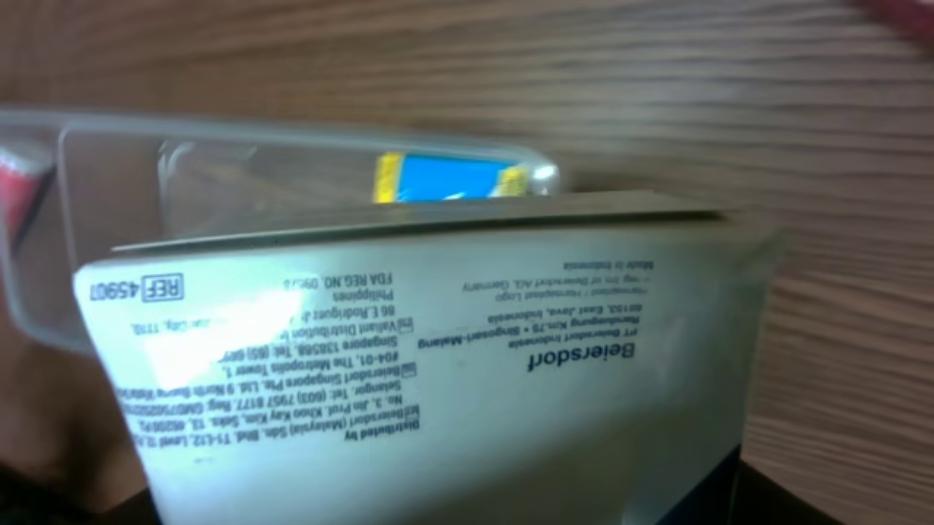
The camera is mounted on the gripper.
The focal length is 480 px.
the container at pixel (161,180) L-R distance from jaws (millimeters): left by 233
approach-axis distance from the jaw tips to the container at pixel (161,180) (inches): 11
